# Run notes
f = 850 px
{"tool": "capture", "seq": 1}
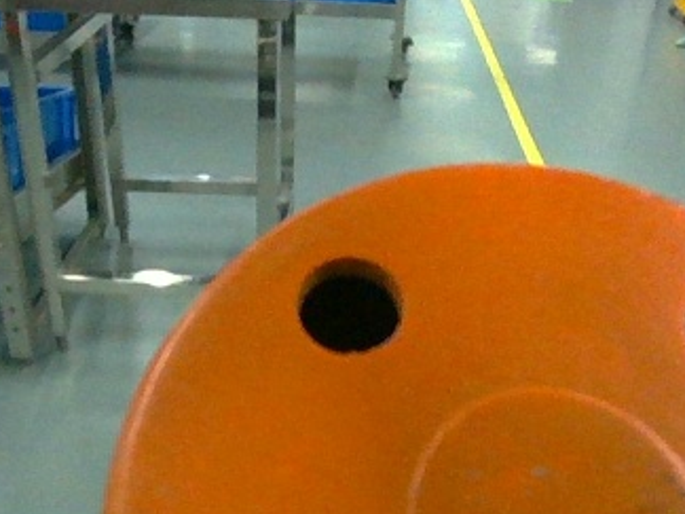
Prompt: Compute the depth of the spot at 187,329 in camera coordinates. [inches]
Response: About 3.3 in

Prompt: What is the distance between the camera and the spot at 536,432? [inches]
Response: About 2.9 in

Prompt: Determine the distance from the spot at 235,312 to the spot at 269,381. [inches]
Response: About 0.3 in

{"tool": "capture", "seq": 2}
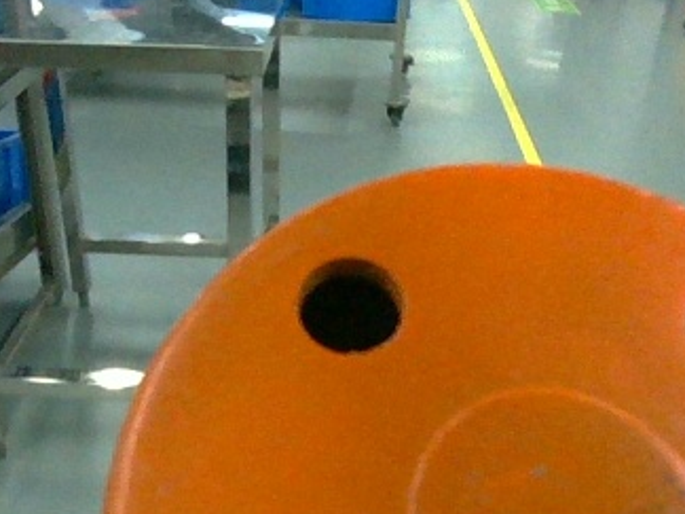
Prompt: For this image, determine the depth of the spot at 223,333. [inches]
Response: About 3.0 in

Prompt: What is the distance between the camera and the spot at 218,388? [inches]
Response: About 2.9 in

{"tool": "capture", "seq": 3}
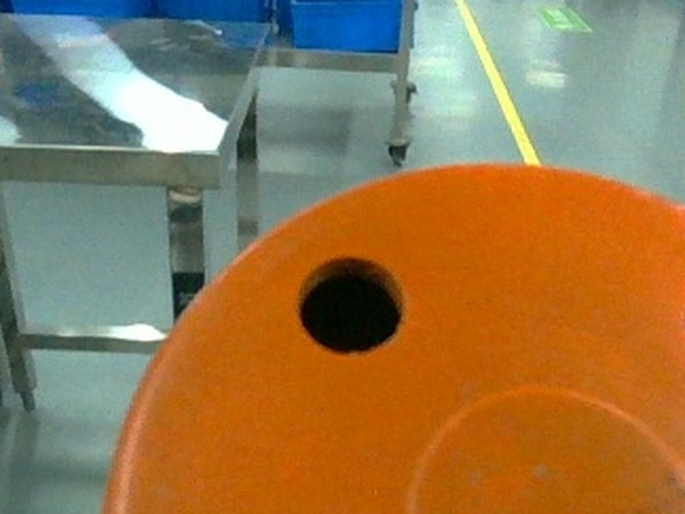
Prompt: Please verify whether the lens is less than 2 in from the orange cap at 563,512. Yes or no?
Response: No

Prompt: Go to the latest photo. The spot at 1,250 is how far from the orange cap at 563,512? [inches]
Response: About 64.4 in

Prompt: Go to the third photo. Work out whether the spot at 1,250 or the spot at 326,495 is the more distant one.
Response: The spot at 1,250

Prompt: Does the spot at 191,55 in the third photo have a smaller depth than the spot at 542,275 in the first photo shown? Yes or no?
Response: No

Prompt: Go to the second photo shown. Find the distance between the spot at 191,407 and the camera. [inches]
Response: About 2.8 in

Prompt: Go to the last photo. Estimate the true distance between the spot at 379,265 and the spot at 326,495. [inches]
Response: About 0.9 in

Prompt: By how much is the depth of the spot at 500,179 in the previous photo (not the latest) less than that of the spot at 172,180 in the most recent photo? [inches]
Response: 30.3 in

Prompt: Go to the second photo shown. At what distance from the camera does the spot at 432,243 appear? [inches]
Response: About 3.2 in

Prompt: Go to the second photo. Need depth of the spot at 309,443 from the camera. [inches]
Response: About 2.8 in

